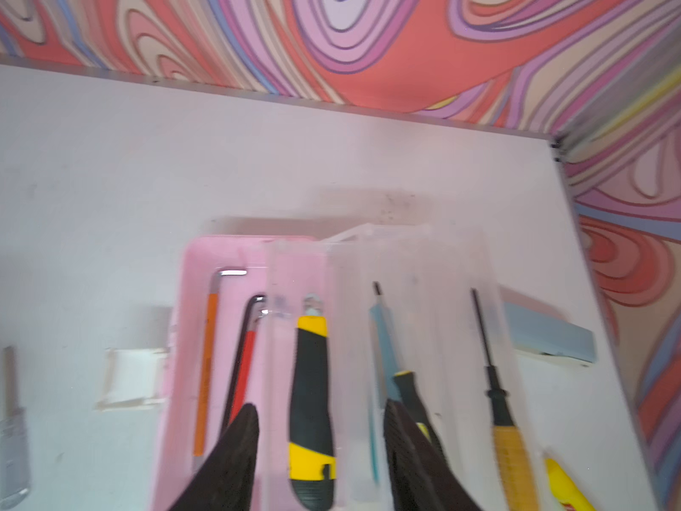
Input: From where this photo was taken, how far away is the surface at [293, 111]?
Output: 18.8 in or so.
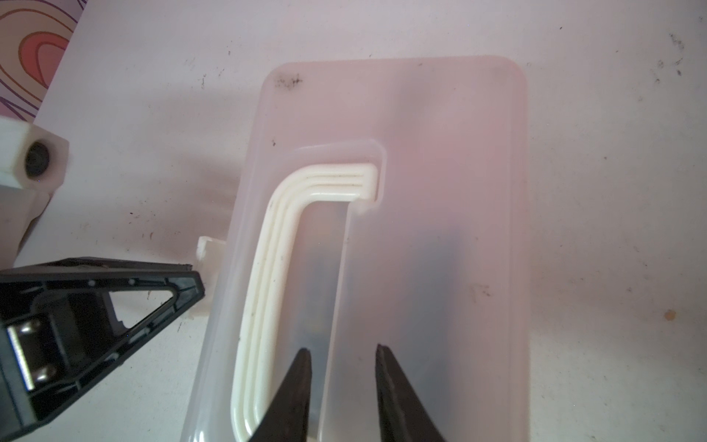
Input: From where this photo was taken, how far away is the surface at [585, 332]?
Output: 7.4 in or so.
